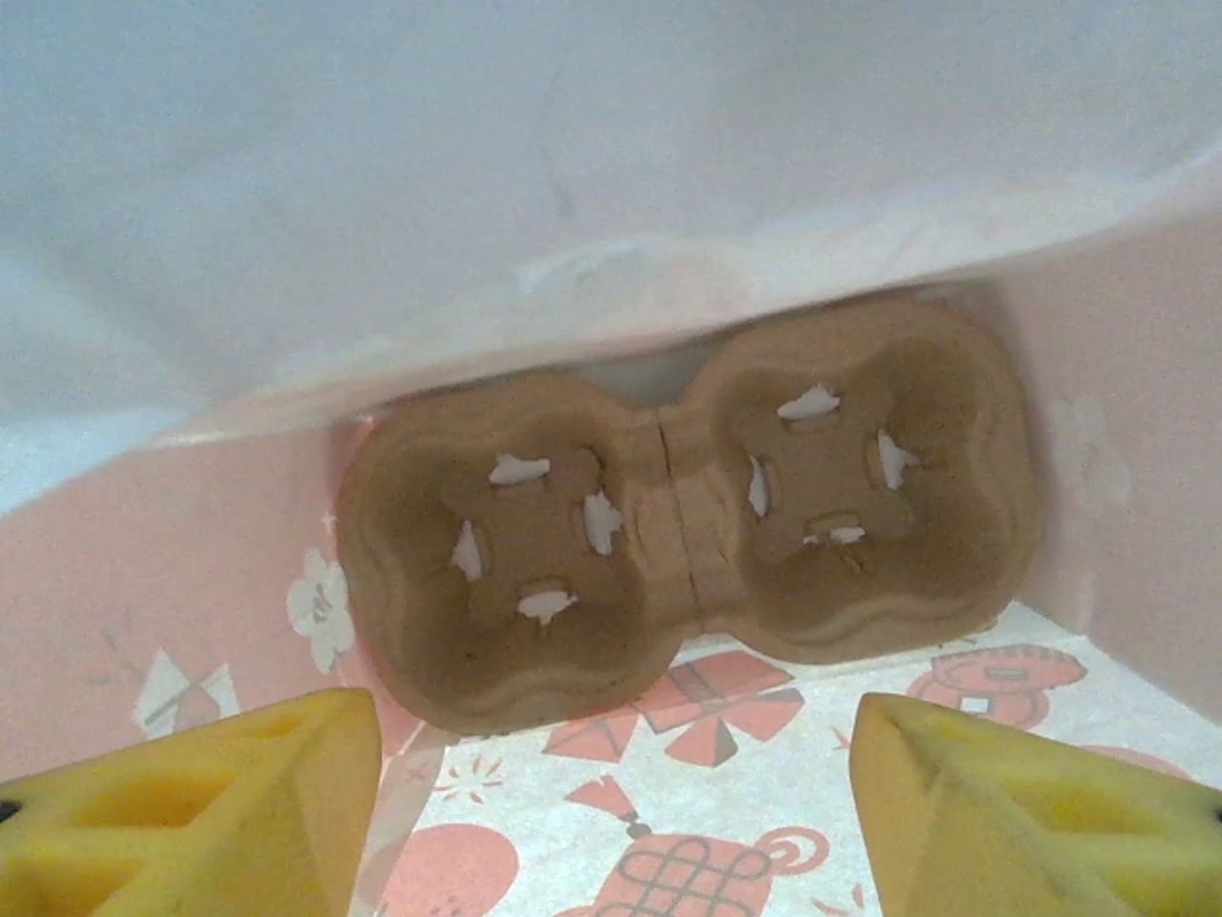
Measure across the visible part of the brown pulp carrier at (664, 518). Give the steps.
True size ~ 22.0 cm
Edges: (347, 584), (1032, 443)
Size in pixels = sqrt((1032 - 347)**2 + (584 - 443)**2) = 699 px
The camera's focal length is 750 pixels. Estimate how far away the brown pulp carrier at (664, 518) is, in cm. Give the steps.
Distance from the camera = focal length * true size / size in pixels = 750 * 22.0 / 699 = 23.6 cm
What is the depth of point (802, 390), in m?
0.248
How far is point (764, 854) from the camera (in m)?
0.163
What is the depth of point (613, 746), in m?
0.213
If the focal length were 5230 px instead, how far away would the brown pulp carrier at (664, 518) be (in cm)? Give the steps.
Distance from the camera = focal length * true size / size in pixels = 5230 * 22.0 / 699 = 164.6 cm
